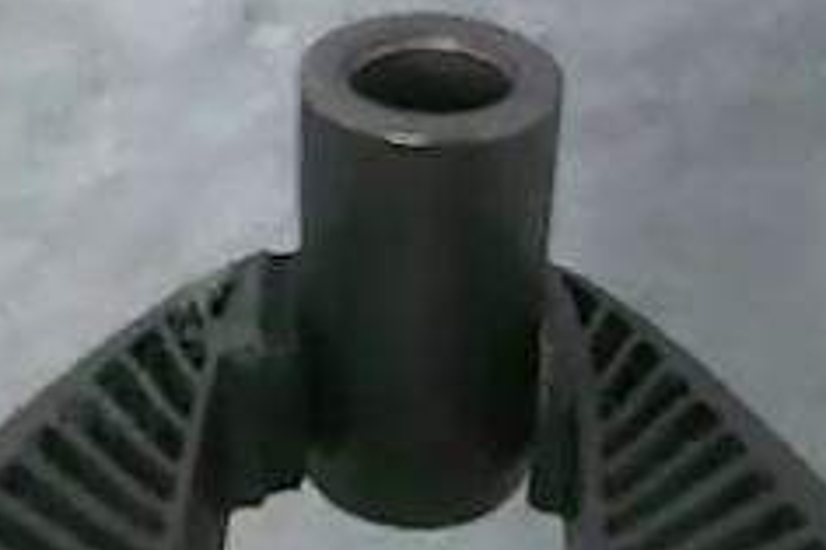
the black sleeve seen at (428, 208) real-world length (millimeters):
42
the black sleeve seen at (428, 208) grip opening (millimeters):
19
the black sleeve seen at (428, 208) distance from lens (millimeters):
115
